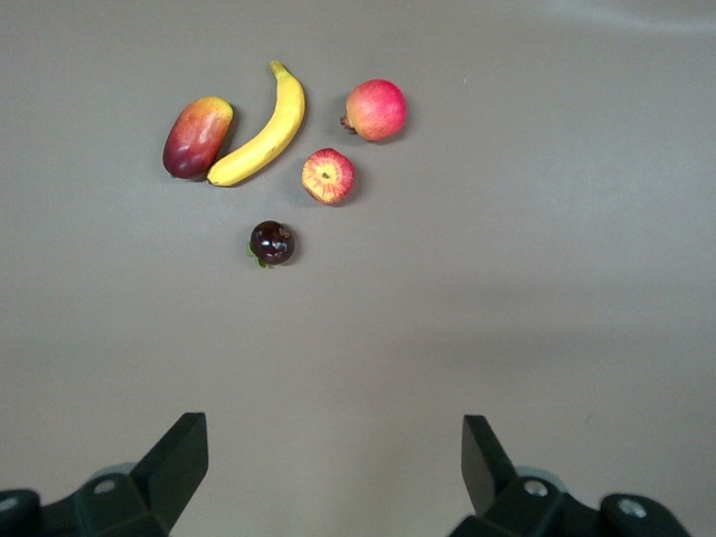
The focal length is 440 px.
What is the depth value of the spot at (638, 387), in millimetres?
Approx. 644 millimetres

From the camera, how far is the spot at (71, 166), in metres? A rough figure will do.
Approx. 0.62 metres

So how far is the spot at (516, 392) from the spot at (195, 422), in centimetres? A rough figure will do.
Approx. 59 centimetres

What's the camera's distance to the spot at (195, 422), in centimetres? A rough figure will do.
Approx. 14 centimetres

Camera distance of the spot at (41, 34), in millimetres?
Approx. 605 millimetres

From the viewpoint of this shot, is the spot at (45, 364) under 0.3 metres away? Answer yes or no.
No

